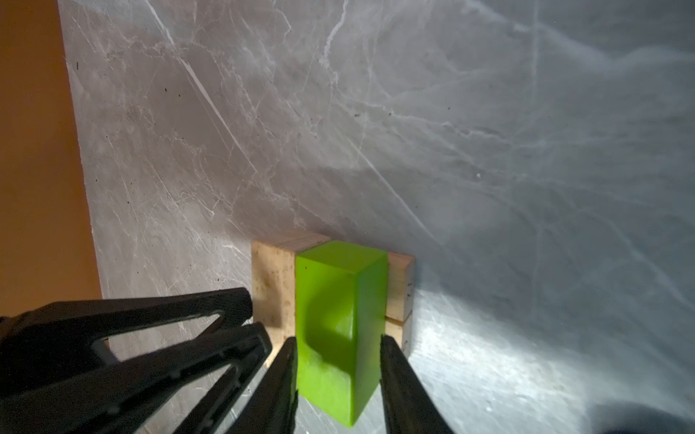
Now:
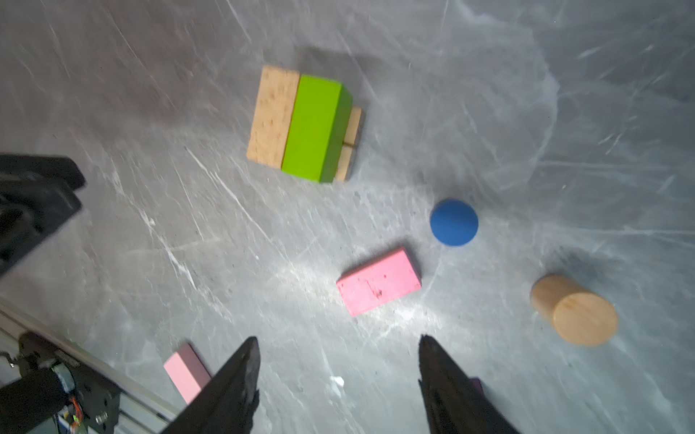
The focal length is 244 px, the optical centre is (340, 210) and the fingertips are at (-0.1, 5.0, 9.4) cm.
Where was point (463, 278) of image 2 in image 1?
out of view
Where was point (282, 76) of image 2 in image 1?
[274, 255]
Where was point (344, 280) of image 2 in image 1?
out of view
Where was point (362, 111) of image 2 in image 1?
[410, 258]
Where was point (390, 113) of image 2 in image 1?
[458, 256]
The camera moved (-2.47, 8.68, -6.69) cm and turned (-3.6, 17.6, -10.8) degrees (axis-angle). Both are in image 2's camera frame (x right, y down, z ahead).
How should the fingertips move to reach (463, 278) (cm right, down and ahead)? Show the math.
Same point in image 1: out of view, so can't triangulate
Depth ≈ 18.0 cm
Right of the camera ≈ 9.1 cm
Down from the camera ≈ 4.7 cm
Offset = (right, down, depth) - fingertips = (9.1, 4.7, 18.0) - (-0.1, 5.0, 9.4) = (9.2, -0.3, 8.6) cm
Would closing now pinch that exact spot? no
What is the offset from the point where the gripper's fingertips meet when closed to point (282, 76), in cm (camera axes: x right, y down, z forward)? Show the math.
Same point in image 1: (274, 255)
Lens distortion: small
Corrected for the turn = (274, 255) rotated by (3.6, -17.6, 10.8) degrees = (177, 222)
Disparity in y = 222 - 76 = 146 px
Pixels from centre = 222 - 210 = 12 px
Depth = (focal length × move down - pixels from centre × move ahead) / disparity = (244 × 8.68 - 12 × (-6.69)) / 146 = (2117.92 - (-80.28)) / 146 = 2198.2 / 146 = 15.1 cm
Right of the camera ≈ -3.5 cm
Down from the camera ≈ -7.8 cm
Offset = (right, down, depth) - fingertips = (-3.5, -7.8, 15.1) - (-0.1, 5.0, 9.4) = (-3.4, -12.8, 5.7) cm
Would closing now pinch that exact spot? no
